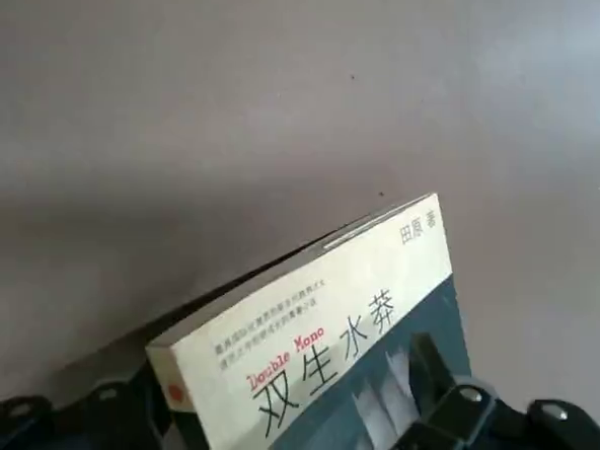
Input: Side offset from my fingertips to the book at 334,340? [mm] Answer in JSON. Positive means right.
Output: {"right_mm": 12}
